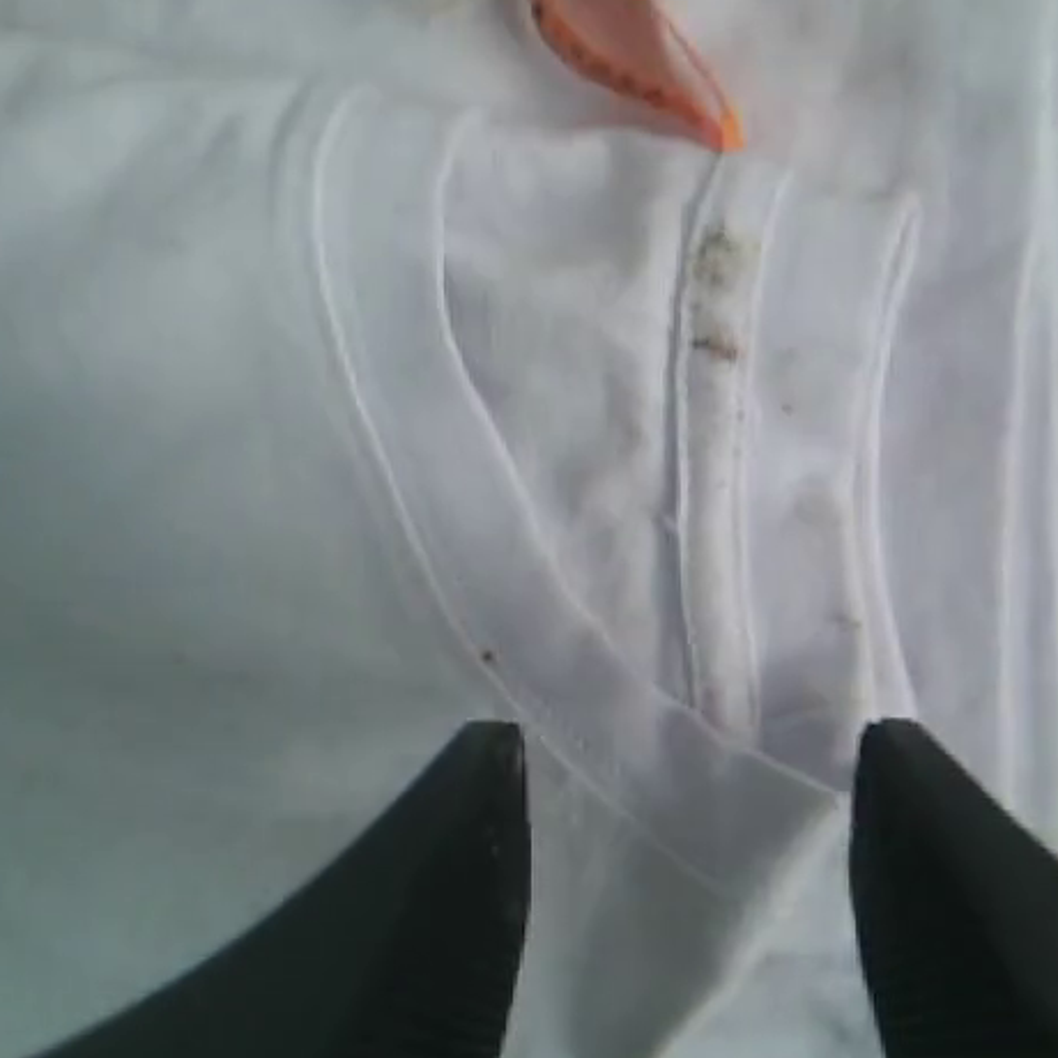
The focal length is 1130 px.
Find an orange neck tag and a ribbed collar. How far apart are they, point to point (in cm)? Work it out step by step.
Orange neck tag: at (624, 51), depth ≈ 18.9 cm
Ribbed collar: at (711, 442), depth ≈ 18.0 cm
Offset in the image plane ≈ 6.7 cm
Depth offset = 18.9 − 18.0 = 0.9 cm
Distance = √(offset in the image plane² + depth offset²) = √(6.7² + 0.9²) = 6.8 cm
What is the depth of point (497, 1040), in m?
0.10
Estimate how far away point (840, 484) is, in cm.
17.8
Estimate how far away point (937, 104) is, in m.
0.18
